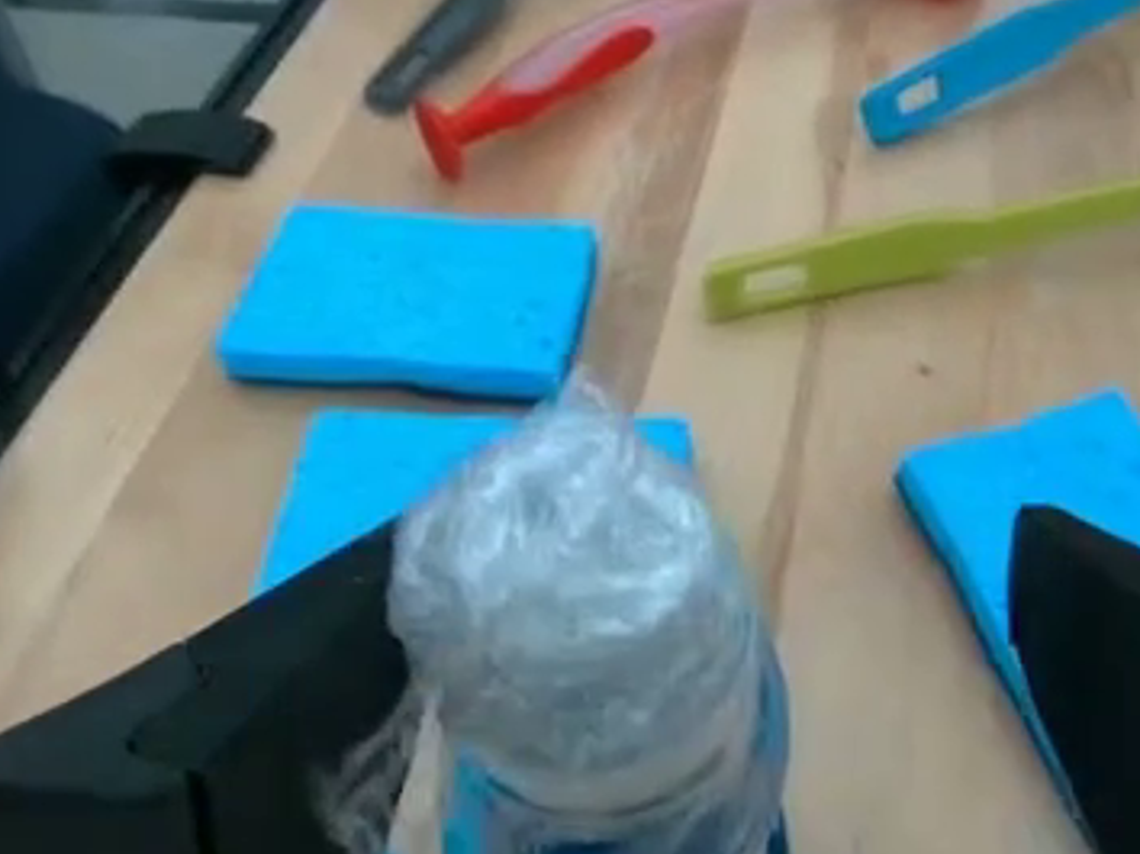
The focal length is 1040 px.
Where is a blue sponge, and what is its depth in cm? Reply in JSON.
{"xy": [420, 301], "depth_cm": 31.0}
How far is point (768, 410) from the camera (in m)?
0.293
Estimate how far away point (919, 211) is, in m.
0.314
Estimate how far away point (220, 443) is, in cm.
30.3
